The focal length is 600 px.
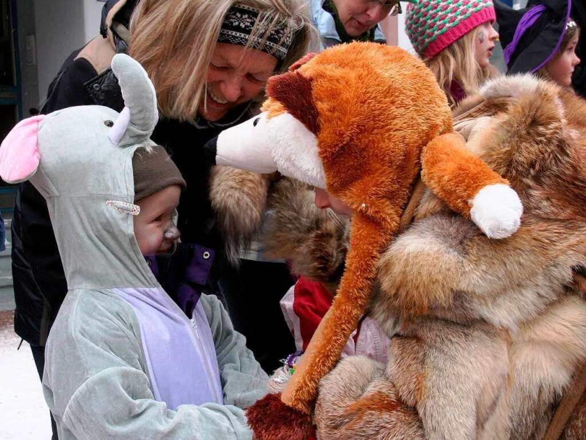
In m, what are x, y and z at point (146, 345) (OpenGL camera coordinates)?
(-0.31, -0.27, -1.28)

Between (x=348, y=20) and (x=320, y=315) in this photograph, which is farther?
(x=348, y=20)

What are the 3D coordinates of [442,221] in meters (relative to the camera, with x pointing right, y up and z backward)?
(0.26, 0.00, -1.03)

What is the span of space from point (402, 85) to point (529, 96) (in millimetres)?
224

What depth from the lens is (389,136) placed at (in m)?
1.07

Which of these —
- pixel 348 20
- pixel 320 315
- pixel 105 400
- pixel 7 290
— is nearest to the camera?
pixel 105 400

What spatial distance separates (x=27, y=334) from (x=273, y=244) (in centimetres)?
84

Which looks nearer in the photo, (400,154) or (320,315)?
(400,154)

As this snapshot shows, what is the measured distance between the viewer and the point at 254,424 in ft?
3.70

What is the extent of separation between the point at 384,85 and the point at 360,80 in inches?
1.8

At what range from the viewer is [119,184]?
130cm

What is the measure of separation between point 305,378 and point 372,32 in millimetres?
1632

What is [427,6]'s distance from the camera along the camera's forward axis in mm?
2311

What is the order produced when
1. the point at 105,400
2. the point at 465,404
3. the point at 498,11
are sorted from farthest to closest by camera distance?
1. the point at 498,11
2. the point at 105,400
3. the point at 465,404

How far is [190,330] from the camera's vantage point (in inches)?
54.8

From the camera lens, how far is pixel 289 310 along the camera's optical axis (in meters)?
1.75

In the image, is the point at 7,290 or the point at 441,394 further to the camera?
the point at 7,290

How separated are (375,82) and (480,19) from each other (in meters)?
1.40

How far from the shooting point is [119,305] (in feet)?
4.19

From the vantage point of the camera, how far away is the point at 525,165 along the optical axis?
1.02 m

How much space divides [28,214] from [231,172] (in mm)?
536

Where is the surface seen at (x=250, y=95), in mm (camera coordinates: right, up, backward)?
(-126, 368, -1778)

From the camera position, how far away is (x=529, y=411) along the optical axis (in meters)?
1.01
